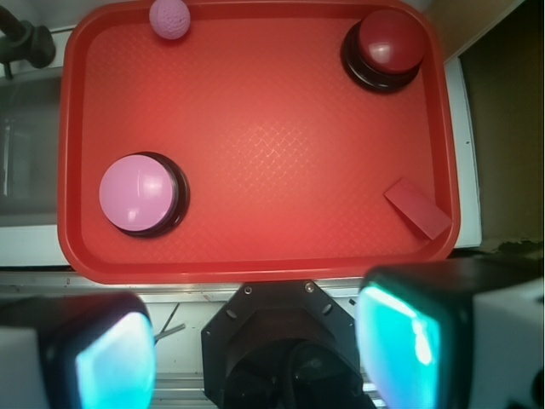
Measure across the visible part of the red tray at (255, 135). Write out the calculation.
True size ≈ 41.4 cm
Edge pixels: (60, 143), (452, 136)
Apparent size = √((452 − 60)² + (143 − 136)²) = 392 px
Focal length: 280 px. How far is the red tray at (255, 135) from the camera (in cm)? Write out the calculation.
Distance from the camera = focal length × true size / apparent size = 280 × 41.4 / 392 = 29.6 cm
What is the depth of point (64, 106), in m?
0.28
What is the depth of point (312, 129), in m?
0.30
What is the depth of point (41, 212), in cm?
29.3
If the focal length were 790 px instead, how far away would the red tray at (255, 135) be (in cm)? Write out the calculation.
Distance from the camera = focal length × true size / apparent size = 790 × 41.4 / 392 = 83.4 cm
